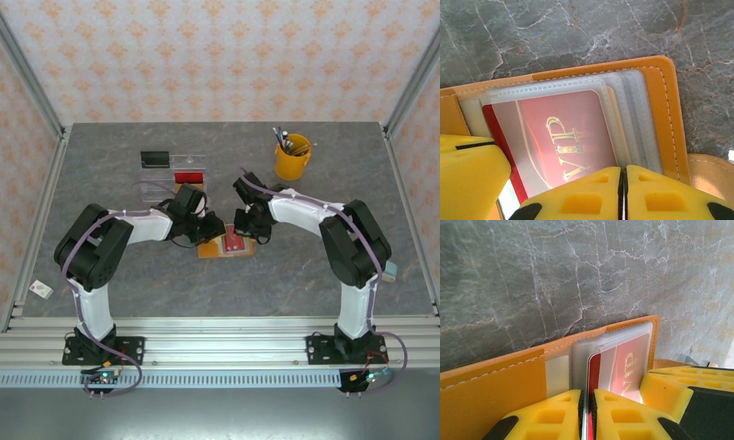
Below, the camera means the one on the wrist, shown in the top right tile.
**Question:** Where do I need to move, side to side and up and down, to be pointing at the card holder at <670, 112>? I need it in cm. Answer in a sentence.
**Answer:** Depth aside, aligning with the card holder at <670, 112> needs a move of 1.6 cm right and 2.6 cm up.

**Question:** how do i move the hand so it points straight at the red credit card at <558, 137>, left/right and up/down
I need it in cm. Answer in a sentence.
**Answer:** Along its own axes, the gripper should go toward the red credit card at <558, 137> by 2.6 cm left and 1.2 cm up.

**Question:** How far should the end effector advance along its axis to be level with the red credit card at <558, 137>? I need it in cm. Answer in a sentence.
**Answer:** Projected onto the approach axis, the distance from the fingertips to the red credit card at <558, 137> comes to 0.9 cm.

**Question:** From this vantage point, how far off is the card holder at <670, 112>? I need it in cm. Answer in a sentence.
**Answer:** The card holder at <670, 112> is at a depth of 8.6 cm.

